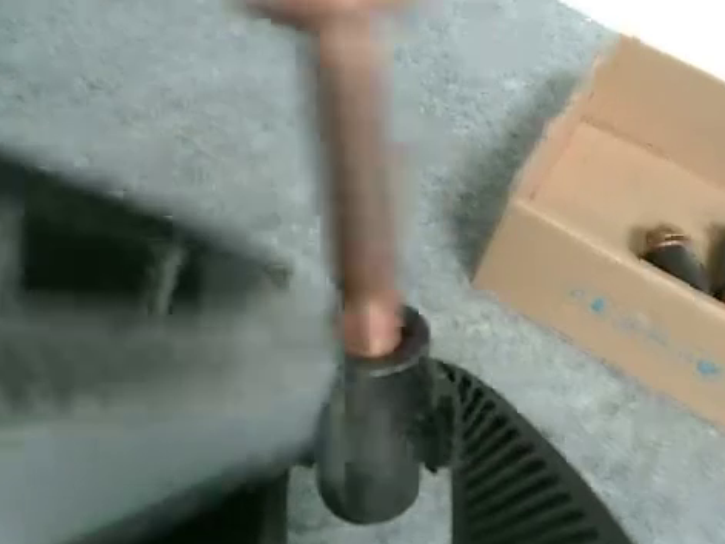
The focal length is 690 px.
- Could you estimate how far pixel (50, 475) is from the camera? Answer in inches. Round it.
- 3 in
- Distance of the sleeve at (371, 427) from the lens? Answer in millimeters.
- 99 mm
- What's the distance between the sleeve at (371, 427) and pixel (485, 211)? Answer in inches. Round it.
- 9 in
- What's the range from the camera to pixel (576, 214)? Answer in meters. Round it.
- 0.32 m
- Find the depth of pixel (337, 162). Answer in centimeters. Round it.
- 8 cm
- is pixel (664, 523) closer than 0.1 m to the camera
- no
